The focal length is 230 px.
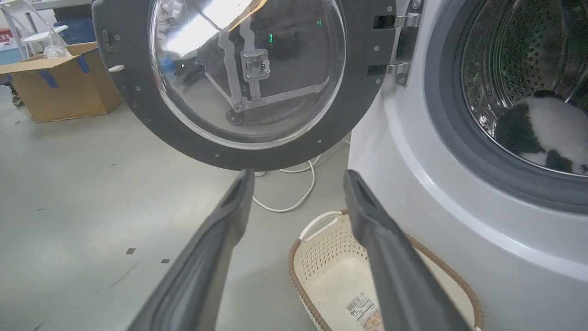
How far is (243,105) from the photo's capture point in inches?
14.26

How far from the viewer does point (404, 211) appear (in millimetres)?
489

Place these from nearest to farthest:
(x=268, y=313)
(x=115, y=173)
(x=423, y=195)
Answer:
1. (x=423, y=195)
2. (x=268, y=313)
3. (x=115, y=173)

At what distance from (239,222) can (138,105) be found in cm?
39.4

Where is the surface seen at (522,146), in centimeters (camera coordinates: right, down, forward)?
(45.0, -3.3, 41.8)

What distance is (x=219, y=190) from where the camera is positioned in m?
0.824

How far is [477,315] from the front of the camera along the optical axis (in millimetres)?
330

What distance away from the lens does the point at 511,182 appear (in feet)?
1.007

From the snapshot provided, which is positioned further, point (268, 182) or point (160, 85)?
point (268, 182)

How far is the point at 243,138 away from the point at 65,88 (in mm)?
1565

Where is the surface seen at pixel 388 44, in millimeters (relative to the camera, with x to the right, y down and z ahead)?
(160, -197, 365)

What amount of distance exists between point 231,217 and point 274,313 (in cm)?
51.3

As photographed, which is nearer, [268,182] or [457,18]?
[457,18]

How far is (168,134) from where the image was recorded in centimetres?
40.9

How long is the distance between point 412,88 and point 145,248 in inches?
31.08

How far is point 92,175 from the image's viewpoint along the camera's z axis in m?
0.933

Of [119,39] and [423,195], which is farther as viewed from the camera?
[423,195]

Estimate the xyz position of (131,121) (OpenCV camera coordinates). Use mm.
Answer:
(-971, -256, 1338)

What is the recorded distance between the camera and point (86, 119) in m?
1.423

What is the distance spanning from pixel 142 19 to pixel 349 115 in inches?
14.22

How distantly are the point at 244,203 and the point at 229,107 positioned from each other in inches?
11.95

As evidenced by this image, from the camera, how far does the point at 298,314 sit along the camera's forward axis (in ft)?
1.591

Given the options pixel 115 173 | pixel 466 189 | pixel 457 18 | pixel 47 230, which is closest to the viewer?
pixel 457 18
